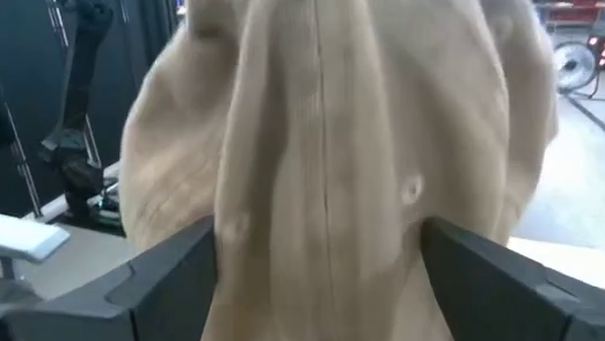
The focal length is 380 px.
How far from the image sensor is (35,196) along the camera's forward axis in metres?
2.419

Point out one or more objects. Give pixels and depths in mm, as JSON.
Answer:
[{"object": "hat", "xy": [321, 145], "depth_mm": 96}]

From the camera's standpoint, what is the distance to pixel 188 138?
11.5cm

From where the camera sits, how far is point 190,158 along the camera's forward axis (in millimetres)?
114

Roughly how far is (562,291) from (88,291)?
82 mm

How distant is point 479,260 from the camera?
8.1 cm

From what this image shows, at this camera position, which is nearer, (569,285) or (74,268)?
(569,285)

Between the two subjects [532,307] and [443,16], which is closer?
[532,307]

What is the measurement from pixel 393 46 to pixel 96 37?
658 mm

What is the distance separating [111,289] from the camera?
63 millimetres

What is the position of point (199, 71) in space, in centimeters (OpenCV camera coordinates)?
(-3.0, -2.9, 11.1)

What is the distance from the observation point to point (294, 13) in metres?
0.090

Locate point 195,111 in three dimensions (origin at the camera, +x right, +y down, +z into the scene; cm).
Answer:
(-3.3, -1.8, 11.4)

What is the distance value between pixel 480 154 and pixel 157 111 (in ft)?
0.319

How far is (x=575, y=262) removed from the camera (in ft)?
1.877

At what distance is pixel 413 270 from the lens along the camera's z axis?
10.9 centimetres

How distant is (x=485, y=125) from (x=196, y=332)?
0.092 m

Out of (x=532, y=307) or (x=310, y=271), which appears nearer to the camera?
(x=532, y=307)
